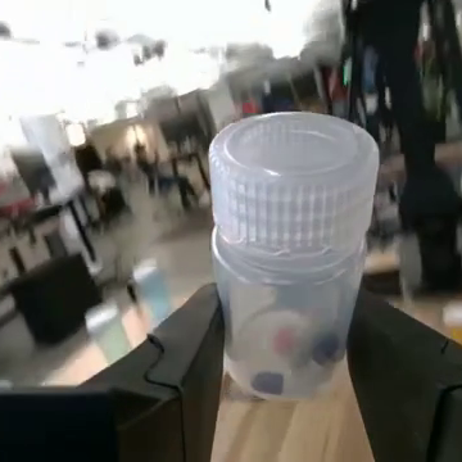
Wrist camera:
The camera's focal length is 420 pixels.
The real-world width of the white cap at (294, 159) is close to 0.030 m.
